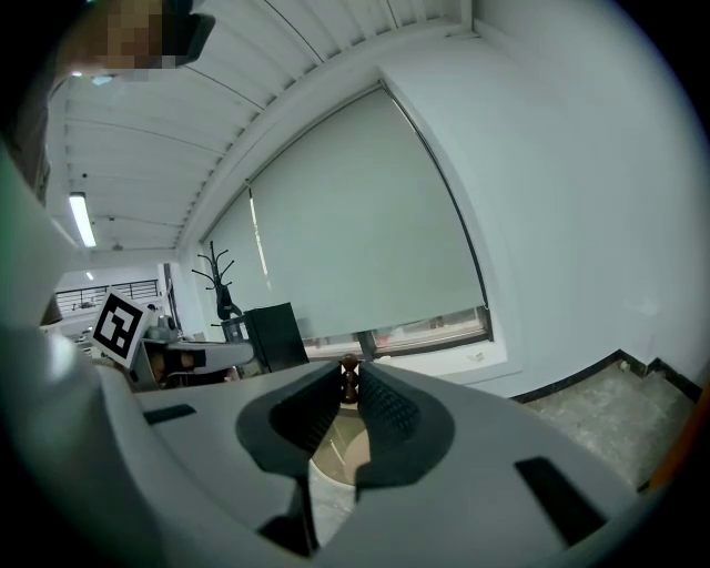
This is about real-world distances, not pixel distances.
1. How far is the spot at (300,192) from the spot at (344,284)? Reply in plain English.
Somewhere around 0.91 m.
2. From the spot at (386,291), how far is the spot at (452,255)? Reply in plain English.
The distance is about 0.48 m.
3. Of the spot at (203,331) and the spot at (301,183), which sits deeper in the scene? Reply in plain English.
I'd go with the spot at (203,331).
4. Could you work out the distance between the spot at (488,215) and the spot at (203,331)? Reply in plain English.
approx 3.84 m
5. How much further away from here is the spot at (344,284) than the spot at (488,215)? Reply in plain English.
Estimated 0.60 m.
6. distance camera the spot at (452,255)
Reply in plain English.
About 0.94 m from the camera.
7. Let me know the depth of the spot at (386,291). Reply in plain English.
Roughly 1.14 m from the viewpoint.
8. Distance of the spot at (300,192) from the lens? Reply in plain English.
The spot at (300,192) sits about 1.35 m away.
